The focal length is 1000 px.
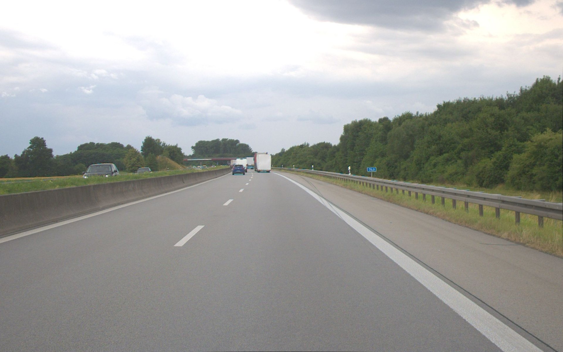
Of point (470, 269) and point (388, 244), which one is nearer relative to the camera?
point (470, 269)

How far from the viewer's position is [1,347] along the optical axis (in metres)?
8.48

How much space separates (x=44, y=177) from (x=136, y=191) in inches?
396

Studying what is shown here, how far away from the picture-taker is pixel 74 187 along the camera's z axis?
3144cm

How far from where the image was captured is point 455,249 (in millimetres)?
17731

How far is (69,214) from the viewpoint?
2703 centimetres

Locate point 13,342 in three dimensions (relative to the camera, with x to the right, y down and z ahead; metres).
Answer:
(-2.28, 1.44, 8.58)

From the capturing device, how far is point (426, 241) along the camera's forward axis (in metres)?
19.6

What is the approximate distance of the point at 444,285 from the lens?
41.3 ft

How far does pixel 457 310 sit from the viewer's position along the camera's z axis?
10.4m

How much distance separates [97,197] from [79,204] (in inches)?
122

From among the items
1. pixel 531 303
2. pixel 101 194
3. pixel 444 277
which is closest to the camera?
pixel 531 303

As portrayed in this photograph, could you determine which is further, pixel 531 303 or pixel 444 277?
pixel 444 277

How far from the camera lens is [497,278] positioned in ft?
44.0

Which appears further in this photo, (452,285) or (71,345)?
(452,285)

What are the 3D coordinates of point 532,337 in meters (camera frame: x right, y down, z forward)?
(2.21, 1.43, 8.77)

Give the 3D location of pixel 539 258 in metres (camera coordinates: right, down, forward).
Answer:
(4.18, 1.37, 16.11)

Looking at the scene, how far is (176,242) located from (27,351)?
11050 millimetres

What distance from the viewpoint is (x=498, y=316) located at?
10.1m

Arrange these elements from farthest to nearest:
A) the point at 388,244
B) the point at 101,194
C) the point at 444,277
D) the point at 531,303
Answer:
the point at 101,194, the point at 388,244, the point at 444,277, the point at 531,303

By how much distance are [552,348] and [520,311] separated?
209 centimetres

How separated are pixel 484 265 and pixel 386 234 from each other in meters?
6.54

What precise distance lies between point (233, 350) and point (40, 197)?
17230 mm
